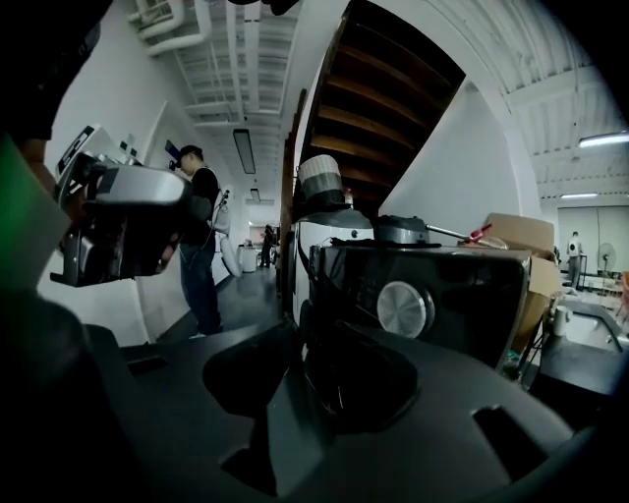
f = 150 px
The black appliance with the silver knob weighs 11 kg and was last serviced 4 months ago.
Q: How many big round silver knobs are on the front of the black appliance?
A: One.
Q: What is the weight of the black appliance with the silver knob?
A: 11 kg
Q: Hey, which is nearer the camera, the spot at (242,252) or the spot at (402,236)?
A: the spot at (402,236)
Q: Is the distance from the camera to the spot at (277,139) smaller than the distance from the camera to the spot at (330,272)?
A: nope
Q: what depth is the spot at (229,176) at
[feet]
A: roughly 9.5 ft
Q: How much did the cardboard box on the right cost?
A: Can't tell from the photo.
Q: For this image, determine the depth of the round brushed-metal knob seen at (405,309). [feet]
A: roughly 0.4 ft
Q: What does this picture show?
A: A wide-angle view of an indoor workspace with a black appliance with a round silver knob in front, a wooden staircase above it, a cardboard box to the right, and a person in a dark top and jeans standing in a corridor on the left.
